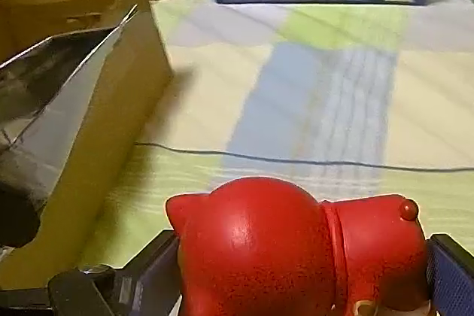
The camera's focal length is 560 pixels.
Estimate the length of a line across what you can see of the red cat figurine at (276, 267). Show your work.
Actual size ≈ 5.5 cm
Endpoints: (179, 264), (425, 274)
Size in pixels = sqrt((425 - 179)^2 + (274 - 264)^2) = 246 px
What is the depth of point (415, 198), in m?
0.437
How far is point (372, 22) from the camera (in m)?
0.644
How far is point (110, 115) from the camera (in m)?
0.488
